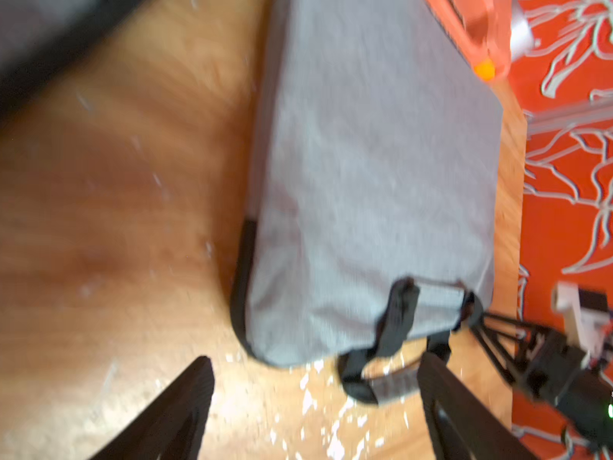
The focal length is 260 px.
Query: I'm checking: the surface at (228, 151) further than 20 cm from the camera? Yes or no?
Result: no
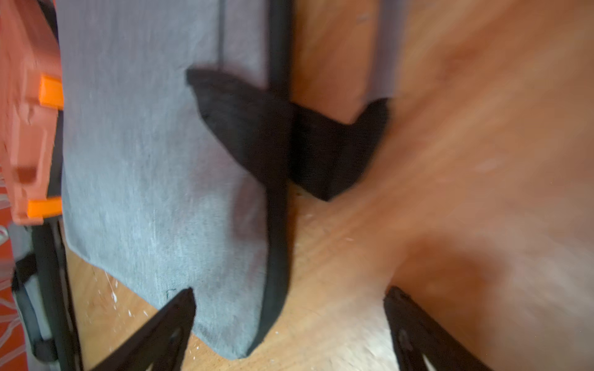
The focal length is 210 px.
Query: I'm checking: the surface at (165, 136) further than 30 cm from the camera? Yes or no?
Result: no
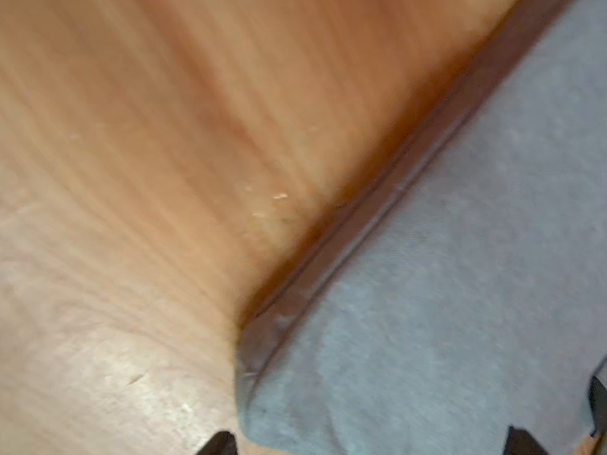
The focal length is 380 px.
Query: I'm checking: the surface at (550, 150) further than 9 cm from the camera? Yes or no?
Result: yes
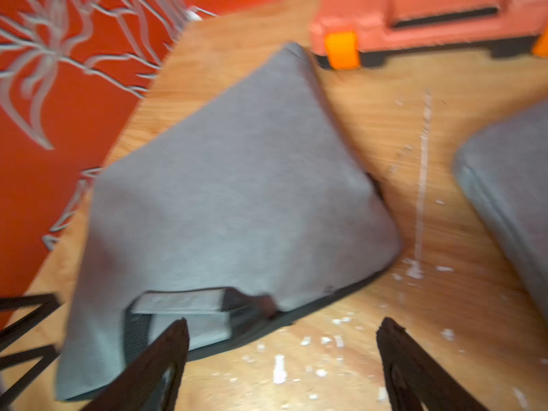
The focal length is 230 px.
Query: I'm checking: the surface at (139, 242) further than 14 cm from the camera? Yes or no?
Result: yes
